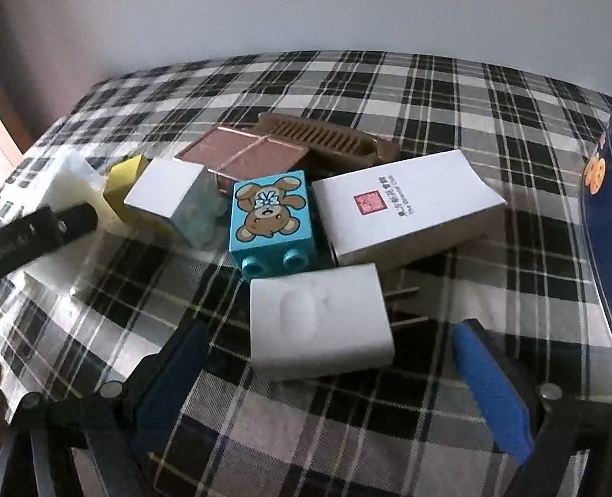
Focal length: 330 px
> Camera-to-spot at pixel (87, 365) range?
The spot at pixel (87, 365) lies at roughly 130 mm from the camera.
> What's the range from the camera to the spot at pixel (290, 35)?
The depth of the spot at pixel (290, 35) is 296 mm.
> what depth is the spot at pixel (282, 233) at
The estimated depth of the spot at pixel (282, 233) from the camera is 117 mm.
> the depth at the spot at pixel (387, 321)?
Measured from the camera, the spot at pixel (387, 321) is 102 mm away.
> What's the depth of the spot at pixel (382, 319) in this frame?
The distance between the lens and the spot at pixel (382, 319) is 103 mm.
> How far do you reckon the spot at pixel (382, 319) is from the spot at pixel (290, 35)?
Between the spot at pixel (382, 319) and the spot at pixel (290, 35), the distance is 323 mm.
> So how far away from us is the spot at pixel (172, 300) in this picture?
Looking through the camera, the spot at pixel (172, 300) is about 146 mm away.
